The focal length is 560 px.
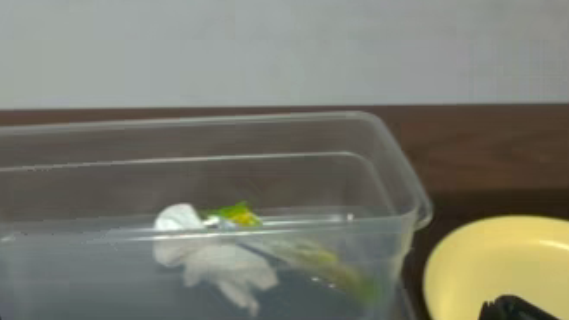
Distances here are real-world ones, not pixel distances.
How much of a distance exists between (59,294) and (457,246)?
276 mm

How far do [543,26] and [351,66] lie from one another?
0.206m

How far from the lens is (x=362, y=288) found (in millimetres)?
350

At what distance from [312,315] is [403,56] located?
1.168ft

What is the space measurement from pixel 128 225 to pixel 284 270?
16.5cm

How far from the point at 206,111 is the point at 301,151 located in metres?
0.235

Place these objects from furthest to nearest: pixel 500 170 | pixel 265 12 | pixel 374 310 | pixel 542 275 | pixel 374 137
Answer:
pixel 265 12 > pixel 500 170 > pixel 542 275 > pixel 374 137 > pixel 374 310

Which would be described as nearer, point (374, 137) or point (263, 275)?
point (263, 275)

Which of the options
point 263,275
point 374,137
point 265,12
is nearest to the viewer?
point 263,275

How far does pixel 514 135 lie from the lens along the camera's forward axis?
601 mm

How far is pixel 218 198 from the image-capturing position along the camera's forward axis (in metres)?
0.435

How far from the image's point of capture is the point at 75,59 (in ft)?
1.950

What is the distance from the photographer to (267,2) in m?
0.576

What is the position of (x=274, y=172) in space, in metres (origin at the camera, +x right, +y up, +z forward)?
(-0.009, -0.009, 0.428)

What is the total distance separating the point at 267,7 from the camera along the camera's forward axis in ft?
1.899

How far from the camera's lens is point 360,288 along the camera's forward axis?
34.9cm

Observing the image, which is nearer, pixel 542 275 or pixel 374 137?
pixel 374 137

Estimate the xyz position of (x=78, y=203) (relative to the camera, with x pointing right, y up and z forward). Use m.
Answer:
(-0.158, -0.033, 0.422)

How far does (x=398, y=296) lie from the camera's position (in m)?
0.394

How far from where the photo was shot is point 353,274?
340 mm

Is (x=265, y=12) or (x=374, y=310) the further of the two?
(x=265, y=12)

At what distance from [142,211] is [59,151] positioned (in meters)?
0.079

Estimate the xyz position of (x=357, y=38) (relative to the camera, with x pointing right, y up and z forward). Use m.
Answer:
(0.076, 0.130, 0.604)
